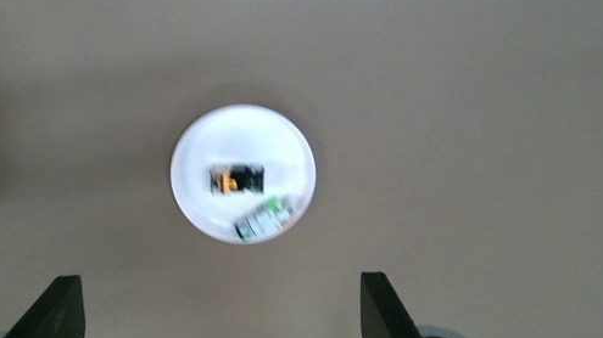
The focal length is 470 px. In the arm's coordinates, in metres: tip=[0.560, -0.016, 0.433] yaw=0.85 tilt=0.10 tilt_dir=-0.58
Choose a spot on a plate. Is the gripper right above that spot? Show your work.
Plate: pixel (238, 136)
Going straight down, the gripper lands at: (235, 83)
Error right in the image ≈ 0.003 m
Error up in the image ≈ -0.067 m
Image right, in the arm's axes = (cos(yaw), sin(yaw)) = (cos(0.85), sin(0.85)) = (0.660, 0.751)
Image up, in the arm's axes = (-sin(yaw), cos(yaw)) = (-0.751, 0.660)
Move = error right × image right + error up × image up = 0.003 × (0.660, 0.751) + (-0.067) × (-0.751, 0.660) = (0.052, -0.042) m
Target = tip + move = (0.560, -0.016) + (0.052, -0.042) = (0.612, -0.058) m
Length of the move = √(0.052² + (-0.042)²) = 0.067 m
Lined up (within 0.02 m)? 0.067 ≥ 0.02, so no
